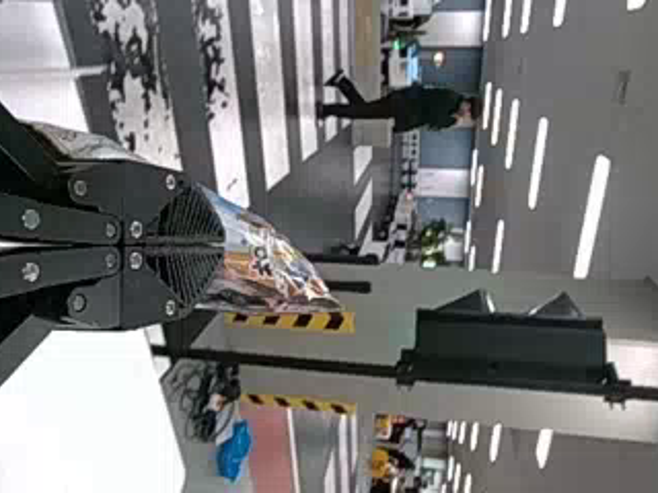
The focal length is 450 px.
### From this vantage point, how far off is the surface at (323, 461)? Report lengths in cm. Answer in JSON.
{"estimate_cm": 574.5}

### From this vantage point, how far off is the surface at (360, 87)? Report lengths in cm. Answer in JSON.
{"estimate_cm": 658.4}

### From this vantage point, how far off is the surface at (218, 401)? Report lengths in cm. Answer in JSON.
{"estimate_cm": 260.7}

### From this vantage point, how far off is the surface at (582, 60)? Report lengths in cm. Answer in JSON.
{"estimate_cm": 440.1}

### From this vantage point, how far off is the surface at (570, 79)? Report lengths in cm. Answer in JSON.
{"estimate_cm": 477.6}

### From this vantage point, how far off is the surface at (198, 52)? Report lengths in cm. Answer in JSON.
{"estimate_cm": 229.6}

